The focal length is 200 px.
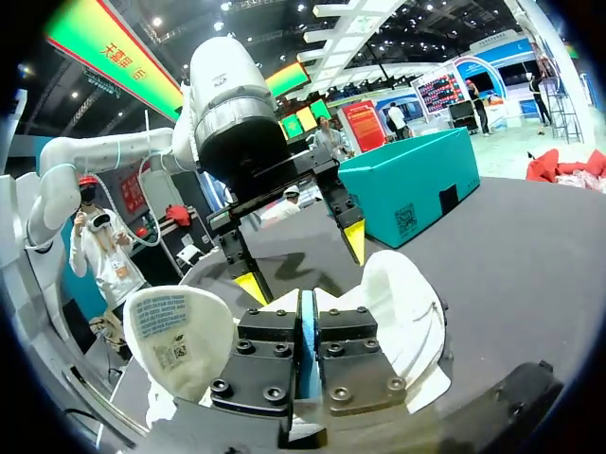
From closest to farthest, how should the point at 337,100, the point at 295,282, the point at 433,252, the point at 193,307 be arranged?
the point at 193,307 < the point at 433,252 < the point at 295,282 < the point at 337,100

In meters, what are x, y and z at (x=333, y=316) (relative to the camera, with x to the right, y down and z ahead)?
(0.012, 0.043, 0.080)

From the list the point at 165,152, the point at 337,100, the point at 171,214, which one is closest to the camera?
the point at 165,152

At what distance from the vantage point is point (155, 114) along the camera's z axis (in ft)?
15.316

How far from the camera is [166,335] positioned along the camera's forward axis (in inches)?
2.98

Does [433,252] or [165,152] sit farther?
[165,152]

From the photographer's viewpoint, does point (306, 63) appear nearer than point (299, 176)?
No

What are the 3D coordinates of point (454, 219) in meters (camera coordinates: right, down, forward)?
(0.267, 0.003, 0.289)

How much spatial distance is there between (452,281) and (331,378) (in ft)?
0.700

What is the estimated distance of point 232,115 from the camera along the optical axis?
4.46 inches

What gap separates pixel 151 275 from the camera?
1.577 meters

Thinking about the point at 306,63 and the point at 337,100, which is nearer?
the point at 306,63

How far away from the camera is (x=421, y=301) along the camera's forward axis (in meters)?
0.079

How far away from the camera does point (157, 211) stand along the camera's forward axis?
13.071 ft

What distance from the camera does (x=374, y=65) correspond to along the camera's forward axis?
659.8cm

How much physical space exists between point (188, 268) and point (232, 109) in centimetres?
213.7

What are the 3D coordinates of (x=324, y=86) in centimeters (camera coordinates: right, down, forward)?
(80.6, -562.4, 723.0)

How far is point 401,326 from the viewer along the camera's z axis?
77 mm

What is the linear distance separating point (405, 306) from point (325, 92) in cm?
910.7

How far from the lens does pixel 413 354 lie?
69 mm

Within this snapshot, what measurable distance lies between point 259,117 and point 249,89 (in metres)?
0.089

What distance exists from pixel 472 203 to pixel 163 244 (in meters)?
2.190

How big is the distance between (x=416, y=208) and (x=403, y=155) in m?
0.090
